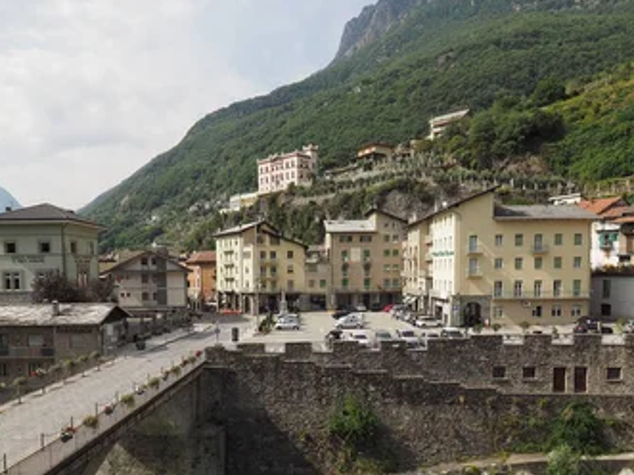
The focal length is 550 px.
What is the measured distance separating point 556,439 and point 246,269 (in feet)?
166

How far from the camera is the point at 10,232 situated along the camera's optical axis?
1900 inches

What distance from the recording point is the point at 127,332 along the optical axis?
39770mm

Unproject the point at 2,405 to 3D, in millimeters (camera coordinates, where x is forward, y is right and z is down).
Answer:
(22674, -13436, 7197)

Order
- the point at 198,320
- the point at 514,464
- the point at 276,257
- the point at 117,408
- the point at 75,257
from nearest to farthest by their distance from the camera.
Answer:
the point at 117,408 < the point at 514,464 < the point at 75,257 < the point at 198,320 < the point at 276,257

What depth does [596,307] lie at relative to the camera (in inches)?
2161

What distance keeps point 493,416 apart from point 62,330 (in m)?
26.8

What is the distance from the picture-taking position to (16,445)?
1763 cm

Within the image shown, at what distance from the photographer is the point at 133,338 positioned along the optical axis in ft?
130

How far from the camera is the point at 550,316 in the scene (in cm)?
5057

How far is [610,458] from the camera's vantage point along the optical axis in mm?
29562

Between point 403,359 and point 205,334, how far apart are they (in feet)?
67.5

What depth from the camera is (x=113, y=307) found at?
3696 centimetres

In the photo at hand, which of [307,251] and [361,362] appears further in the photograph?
[307,251]

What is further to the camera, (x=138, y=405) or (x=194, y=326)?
(x=194, y=326)

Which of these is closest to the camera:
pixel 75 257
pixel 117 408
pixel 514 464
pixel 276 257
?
pixel 117 408

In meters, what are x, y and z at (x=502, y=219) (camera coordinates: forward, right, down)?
(51.16, 16.74, -1.37)

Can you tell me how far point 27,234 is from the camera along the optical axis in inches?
1905

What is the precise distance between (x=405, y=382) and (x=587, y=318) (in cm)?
2791

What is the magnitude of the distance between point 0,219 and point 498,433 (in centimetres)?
4286

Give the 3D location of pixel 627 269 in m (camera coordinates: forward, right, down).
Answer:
(54.26, 29.87, 3.32)

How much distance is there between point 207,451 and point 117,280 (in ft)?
130

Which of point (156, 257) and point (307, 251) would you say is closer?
point (156, 257)
